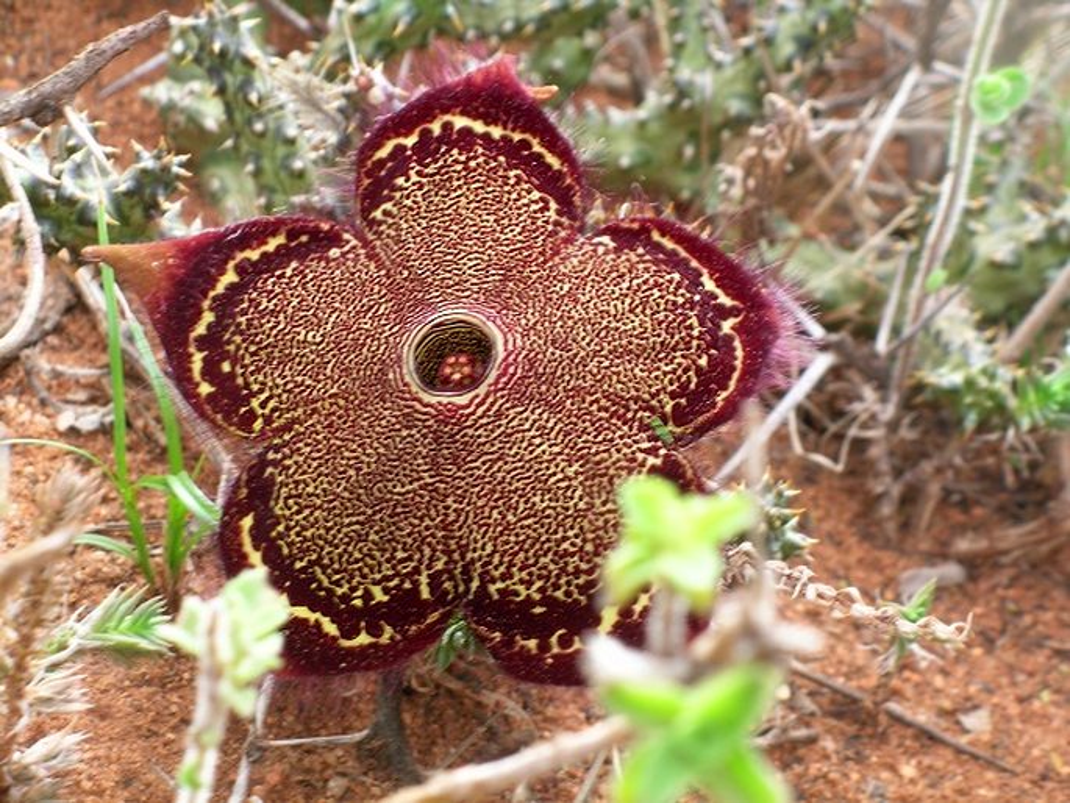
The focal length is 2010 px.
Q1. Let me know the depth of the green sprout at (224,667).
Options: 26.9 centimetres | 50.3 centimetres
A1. 26.9 centimetres

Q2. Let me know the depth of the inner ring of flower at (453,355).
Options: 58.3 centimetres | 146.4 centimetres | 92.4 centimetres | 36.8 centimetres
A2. 36.8 centimetres

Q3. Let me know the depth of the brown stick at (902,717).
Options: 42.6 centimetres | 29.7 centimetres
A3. 42.6 centimetres

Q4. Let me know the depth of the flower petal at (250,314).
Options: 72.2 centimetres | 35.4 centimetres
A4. 35.4 centimetres

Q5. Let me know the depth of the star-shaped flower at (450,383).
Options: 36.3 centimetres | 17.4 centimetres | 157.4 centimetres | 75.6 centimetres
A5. 36.3 centimetres

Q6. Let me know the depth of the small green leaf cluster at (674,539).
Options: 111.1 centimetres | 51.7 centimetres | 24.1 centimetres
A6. 24.1 centimetres

